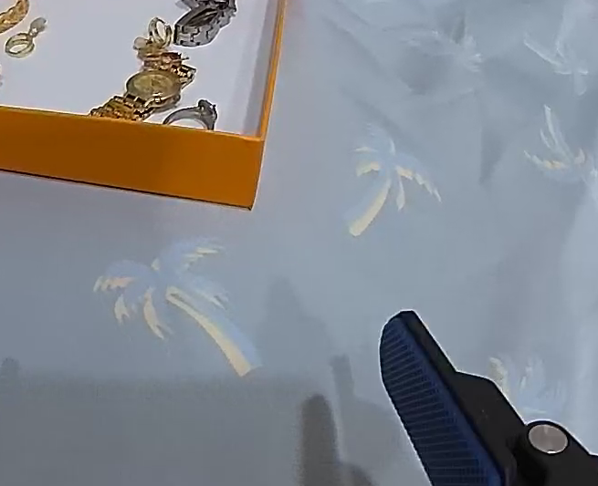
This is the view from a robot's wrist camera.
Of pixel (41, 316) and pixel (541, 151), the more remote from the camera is pixel (541, 151).
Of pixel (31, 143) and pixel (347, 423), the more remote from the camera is pixel (31, 143).
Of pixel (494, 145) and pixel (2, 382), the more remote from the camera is pixel (494, 145).
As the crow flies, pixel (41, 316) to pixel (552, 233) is 0.18 metres.
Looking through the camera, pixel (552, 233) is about 0.20 metres away.
